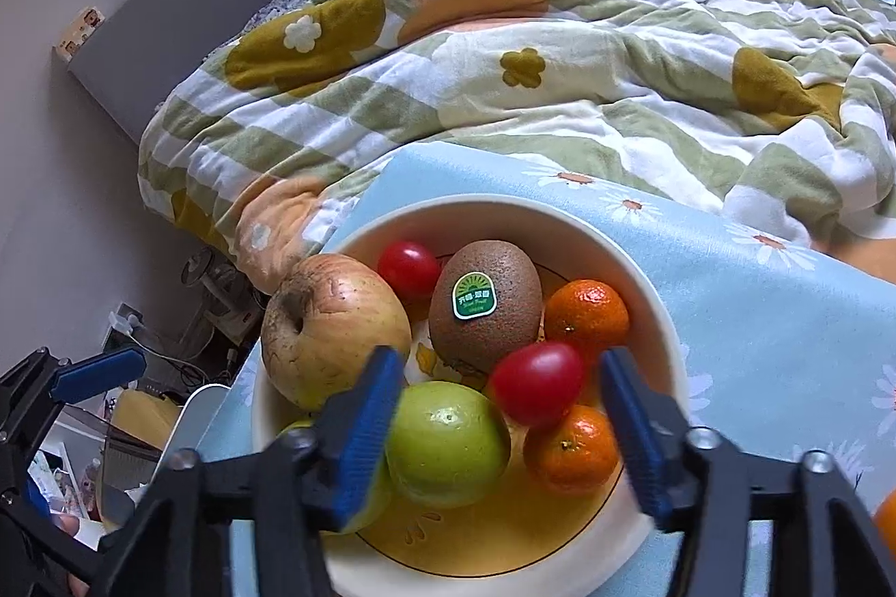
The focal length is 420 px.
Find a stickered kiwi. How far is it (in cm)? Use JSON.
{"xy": [485, 307], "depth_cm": 16.6}
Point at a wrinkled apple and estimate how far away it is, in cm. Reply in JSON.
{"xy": [332, 330], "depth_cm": 14.9}
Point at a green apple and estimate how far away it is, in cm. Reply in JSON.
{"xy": [445, 444], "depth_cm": 13.1}
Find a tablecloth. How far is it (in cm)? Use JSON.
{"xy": [803, 330], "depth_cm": 16.4}
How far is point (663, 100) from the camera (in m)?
0.50
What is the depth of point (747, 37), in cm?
54.7
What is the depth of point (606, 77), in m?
0.52
